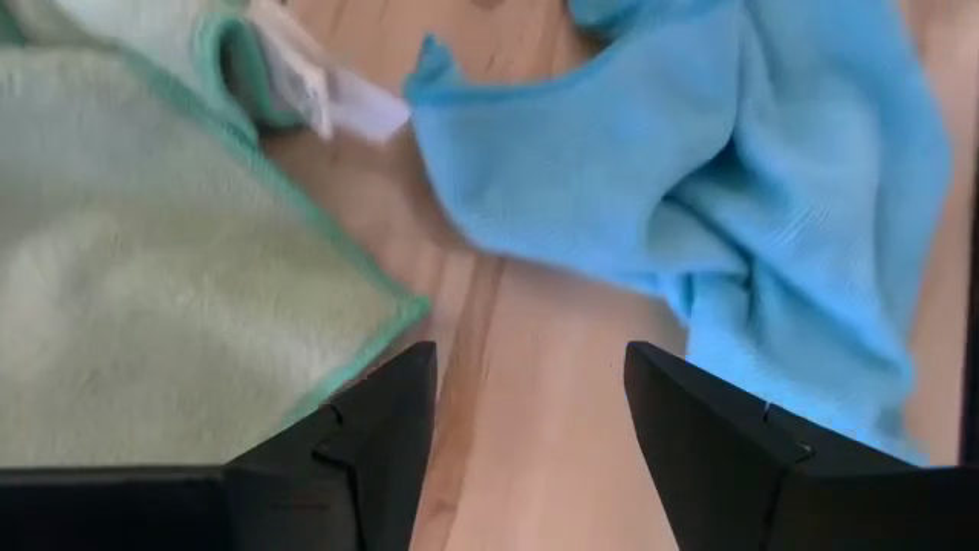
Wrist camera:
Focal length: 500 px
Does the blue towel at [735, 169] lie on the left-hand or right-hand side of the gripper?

right

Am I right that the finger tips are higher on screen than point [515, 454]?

yes

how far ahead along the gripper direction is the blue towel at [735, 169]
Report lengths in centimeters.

8.1

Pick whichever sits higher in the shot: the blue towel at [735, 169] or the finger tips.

the blue towel at [735, 169]

